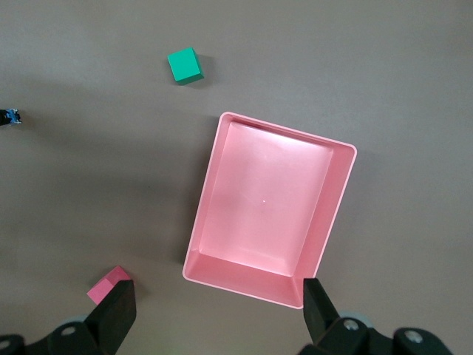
Question: Could you tell me whether the green cube located at (185, 65) would fit into a gap 12 cm wide? (yes/no)
Answer: yes

Question: What's the length of the vector from the pink bin located at (336, 200) to the green cube located at (185, 65)? Report lengths in centimeters. Roughly is fine.
Answer: 37

Question: Compute the depth of the green cube located at (185, 65) in camera coordinates. Report lengths in centimeters. Roughly is fine.
Answer: 52

